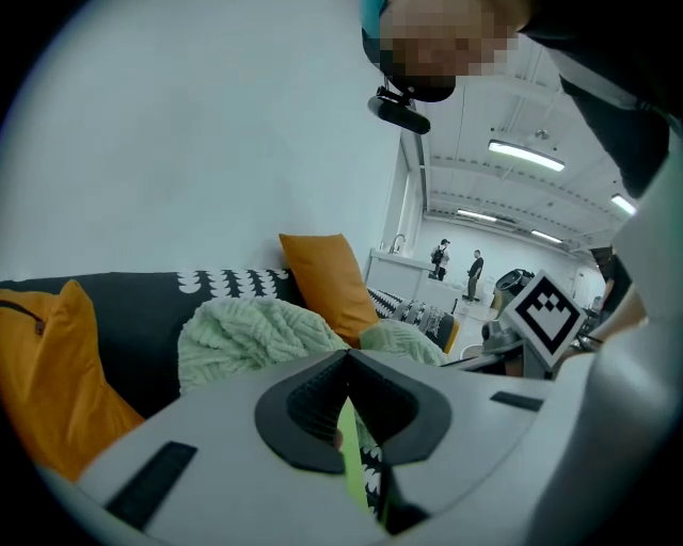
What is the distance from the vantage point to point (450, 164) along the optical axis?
7.848ft

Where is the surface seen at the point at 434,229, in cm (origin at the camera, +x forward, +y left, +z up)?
(486.8, -313.2, 132.7)

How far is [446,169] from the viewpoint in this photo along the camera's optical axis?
247.5 cm

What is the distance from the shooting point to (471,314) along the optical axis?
2.855 metres

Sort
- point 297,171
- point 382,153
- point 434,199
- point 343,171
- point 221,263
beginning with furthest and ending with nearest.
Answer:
point 434,199 > point 382,153 > point 343,171 > point 297,171 > point 221,263

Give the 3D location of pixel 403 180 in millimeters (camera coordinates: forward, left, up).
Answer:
(2580, -1126, 1605)

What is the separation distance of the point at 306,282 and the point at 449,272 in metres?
5.561

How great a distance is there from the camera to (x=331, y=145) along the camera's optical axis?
22.82 inches

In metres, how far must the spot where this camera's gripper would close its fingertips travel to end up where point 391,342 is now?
0.272

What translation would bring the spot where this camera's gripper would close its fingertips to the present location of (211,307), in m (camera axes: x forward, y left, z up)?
(0.115, 0.229, -0.012)

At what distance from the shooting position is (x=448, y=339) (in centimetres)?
68.4

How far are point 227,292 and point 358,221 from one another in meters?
0.813

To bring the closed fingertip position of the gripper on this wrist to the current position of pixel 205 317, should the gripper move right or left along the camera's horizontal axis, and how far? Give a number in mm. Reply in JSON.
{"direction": "left", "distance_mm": 239}

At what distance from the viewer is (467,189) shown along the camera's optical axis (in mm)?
3152

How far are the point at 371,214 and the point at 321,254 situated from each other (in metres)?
0.781

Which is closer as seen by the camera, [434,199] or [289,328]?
[289,328]

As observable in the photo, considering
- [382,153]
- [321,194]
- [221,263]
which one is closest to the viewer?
[221,263]

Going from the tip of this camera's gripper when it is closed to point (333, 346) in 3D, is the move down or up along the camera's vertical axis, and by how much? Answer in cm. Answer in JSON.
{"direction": "down", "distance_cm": 9.0}

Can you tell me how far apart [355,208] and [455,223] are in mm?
5336

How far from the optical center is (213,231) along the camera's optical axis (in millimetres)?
309

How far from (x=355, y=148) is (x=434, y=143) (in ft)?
8.386

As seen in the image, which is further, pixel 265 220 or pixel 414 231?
pixel 414 231

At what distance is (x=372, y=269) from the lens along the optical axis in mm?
1319

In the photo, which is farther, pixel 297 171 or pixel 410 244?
pixel 410 244

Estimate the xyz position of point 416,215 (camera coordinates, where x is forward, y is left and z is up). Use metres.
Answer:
(4.082, -2.077, 1.478)

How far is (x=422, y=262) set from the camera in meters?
1.136

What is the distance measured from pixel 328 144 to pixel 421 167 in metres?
3.073
